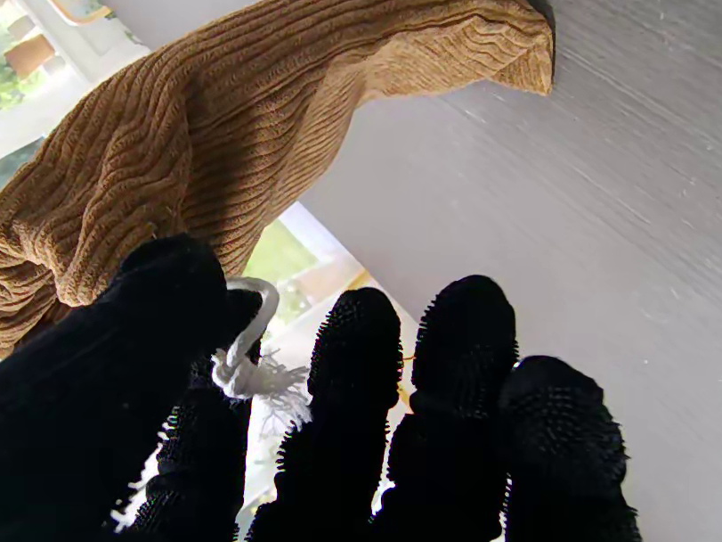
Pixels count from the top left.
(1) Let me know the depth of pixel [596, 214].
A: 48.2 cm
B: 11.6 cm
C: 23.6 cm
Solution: C
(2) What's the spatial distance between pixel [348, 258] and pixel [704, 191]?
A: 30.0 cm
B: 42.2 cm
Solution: B
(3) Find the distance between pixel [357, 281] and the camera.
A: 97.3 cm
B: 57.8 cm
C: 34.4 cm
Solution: B
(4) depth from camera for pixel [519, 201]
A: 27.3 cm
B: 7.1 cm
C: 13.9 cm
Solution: A
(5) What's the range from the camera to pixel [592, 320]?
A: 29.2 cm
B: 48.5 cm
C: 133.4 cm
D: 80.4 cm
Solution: A
